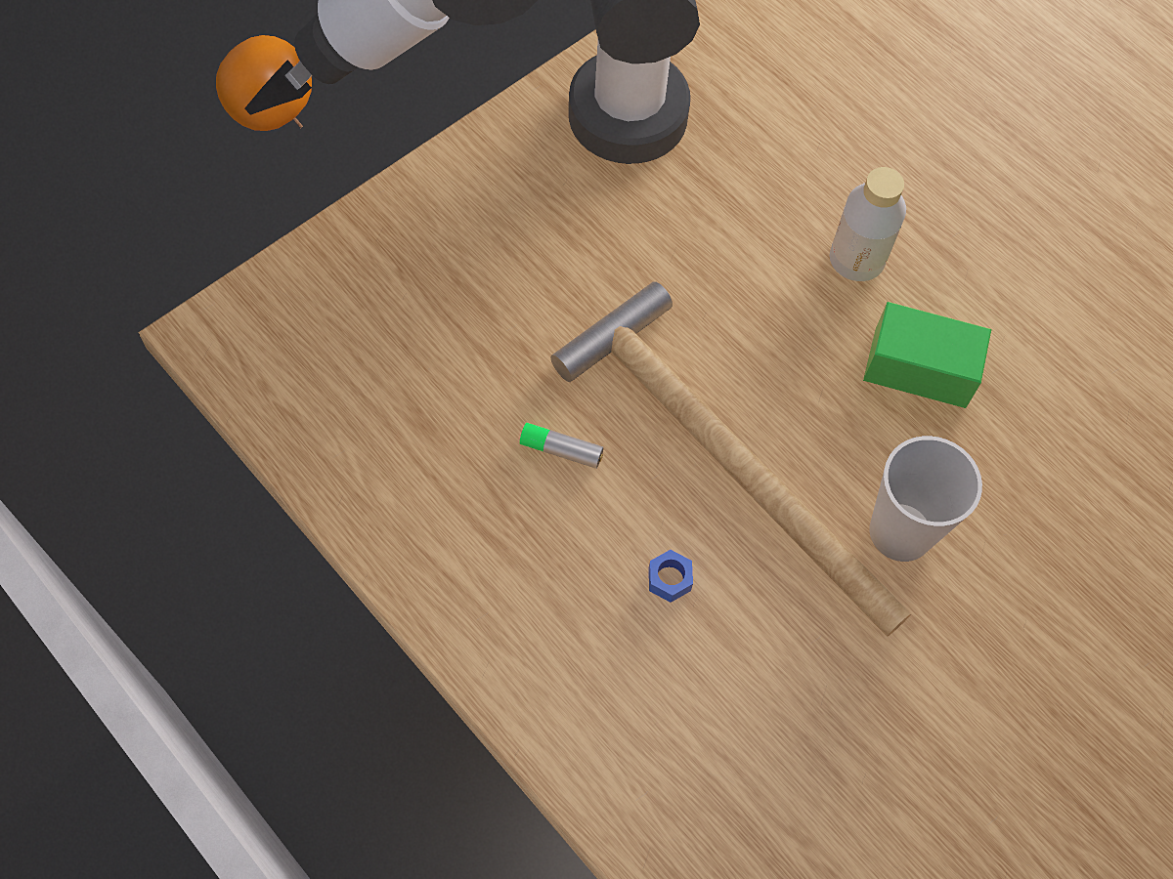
Prompt: Straight-line distance, the battery at 561,445 to the spot at pixel 272,484, in inches? Round it.
Response: Roughly 9 in.

Prompt: What depth would a depth sensor at the camera report for the battery at 561,445, in inches? Round it.
Response: That's 44 in.

Prompt: Checking: how far is the cup at 926,493 from my camera right now, in inches? Round it.
Response: 43 in, roughly.

Prompt: From the camera, how far is the hammer at 724,446, in inches? Round it.
Response: I'd estimate 44 in.

Prompt: Can you estimate how far the hammer at 724,446 is from the block at 928,355, in inches? Round it.
Response: Roughly 7 in in a straight line.

Prompt: At what distance from the camera does the block at 928,355 appear, in inches? Round it.
Response: It's 44 in away.

Prompt: At what distance from the camera does the spot at pixel 271,92 appear, in inches? Round it.
Response: The camera is 44 in from the spot at pixel 271,92.

Prompt: Say how far the spot at pixel 271,92 is from the cup at 926,493. [inches] Round it.
Response: I get 24 in.

